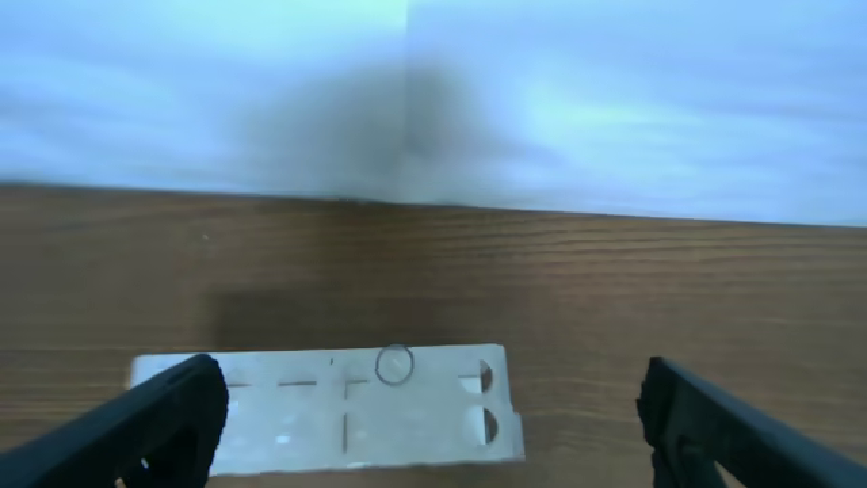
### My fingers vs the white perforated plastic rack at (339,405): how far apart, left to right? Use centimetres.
From here, 5.2 cm left.

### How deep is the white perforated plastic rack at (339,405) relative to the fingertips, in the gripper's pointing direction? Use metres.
About 0.070 m, forward only.

